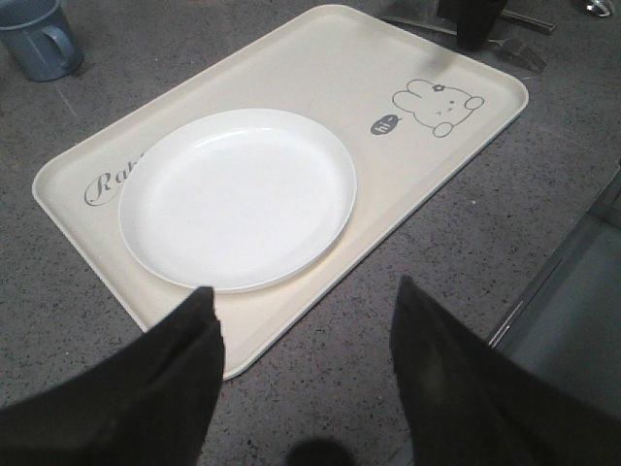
| the surface at x=498, y=23 to the surface at x=228, y=212 dist | 35.5cm. |
| proximity winner the surface at x=228, y=212 vs the surface at x=227, y=381 | The surface at x=227, y=381. |
| the surface at x=346, y=255 z-depth | 34.3cm. |
| estimated depth of the surface at x=54, y=266 | 36.3cm. |
| estimated depth of the surface at x=505, y=430 | 6.9cm. |
